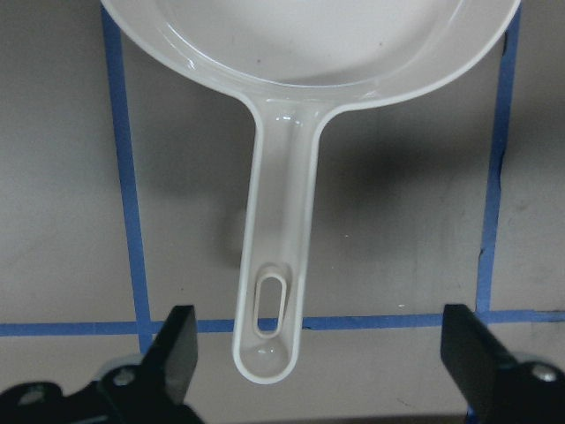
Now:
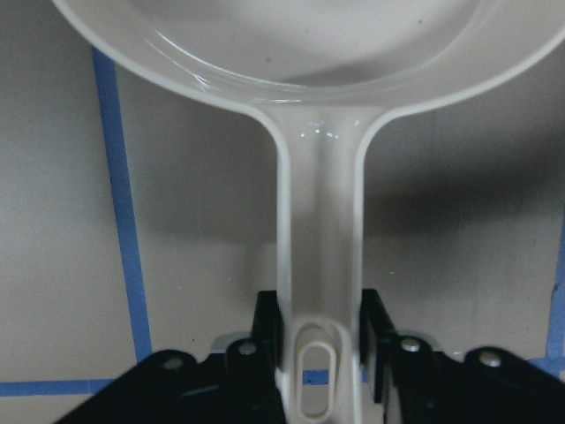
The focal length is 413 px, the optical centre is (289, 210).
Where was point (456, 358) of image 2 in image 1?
[401, 309]
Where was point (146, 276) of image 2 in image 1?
[143, 234]
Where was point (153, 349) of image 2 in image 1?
[148, 296]
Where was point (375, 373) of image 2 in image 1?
on the gripper
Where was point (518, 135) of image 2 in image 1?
[448, 124]
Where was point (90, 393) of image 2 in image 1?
[95, 334]
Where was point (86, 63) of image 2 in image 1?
[100, 58]
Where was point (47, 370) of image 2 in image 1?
[59, 313]
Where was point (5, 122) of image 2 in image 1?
[33, 104]
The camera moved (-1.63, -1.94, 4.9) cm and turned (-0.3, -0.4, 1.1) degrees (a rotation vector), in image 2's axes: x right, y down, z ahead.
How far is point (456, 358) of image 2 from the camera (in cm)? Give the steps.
In image 1: (401, 309)
Lens distortion: small
Corrected for the turn = (401, 309) rotated by (0.3, 0.4, -1.1) degrees = (406, 305)
Parallax in y = 305 - 358 = -53 px
Pixels from centre = 305 - 210 = 95 px
Depth = (focal length · move down - pixels from centre · move ahead) / parallax = (413 · (-1.94) - 95 · 4.9) / (-53) = (-801.22 - 465.5) / (-53) = -1266.72 / (-53) = 23.9 cm
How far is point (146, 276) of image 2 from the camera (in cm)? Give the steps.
In image 1: (143, 234)
Lens distortion: small
Corrected for the turn = (143, 234) rotated by (0.3, 0.4, -1.1) degrees = (147, 235)
Parallax in y = 235 - 276 = -41 px
Pixels from centre = 235 - 210 = 25 px
Depth = (focal length · move down - pixels from centre · move ahead) / parallax = (413 · (-1.94) - 25 · 4.9) / (-41) = (-801.22 - 122.5) / (-41) = -923.72 / (-41) = 22.5 cm
